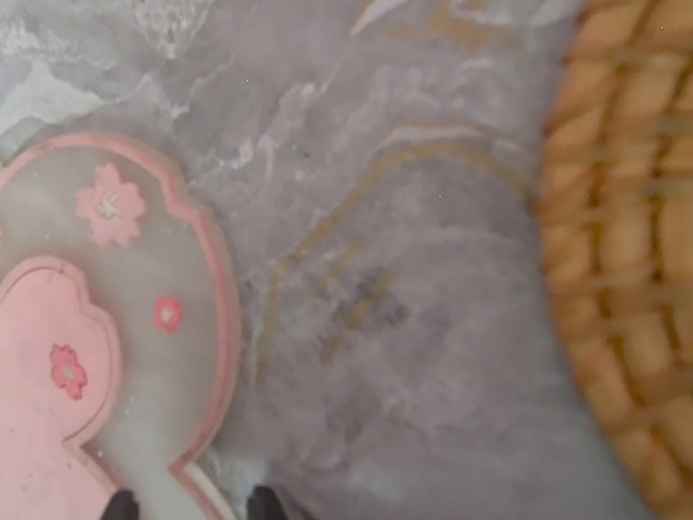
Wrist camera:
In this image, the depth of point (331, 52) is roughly 80 millimeters.
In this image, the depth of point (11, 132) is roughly 101 millimeters.
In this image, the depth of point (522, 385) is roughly 83 millimeters.
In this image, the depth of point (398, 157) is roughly 80 millimeters.
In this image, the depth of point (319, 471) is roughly 95 millimeters.
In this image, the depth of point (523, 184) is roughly 77 millimeters.
